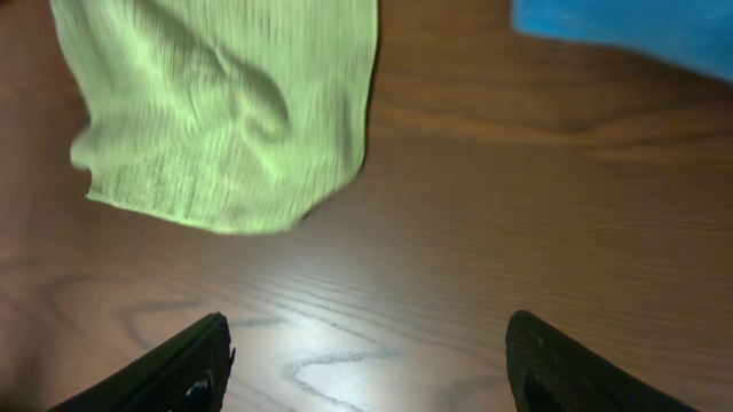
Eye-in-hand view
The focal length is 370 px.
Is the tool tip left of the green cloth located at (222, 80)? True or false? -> False.
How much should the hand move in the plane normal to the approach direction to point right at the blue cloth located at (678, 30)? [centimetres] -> Right by 19.1 cm / up by 7.5 cm.
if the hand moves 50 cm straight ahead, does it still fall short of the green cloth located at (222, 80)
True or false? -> False.
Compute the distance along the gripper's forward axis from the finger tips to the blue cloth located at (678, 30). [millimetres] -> 178 mm.
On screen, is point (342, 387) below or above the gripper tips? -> Below.
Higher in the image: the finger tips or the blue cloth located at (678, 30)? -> The blue cloth located at (678, 30).
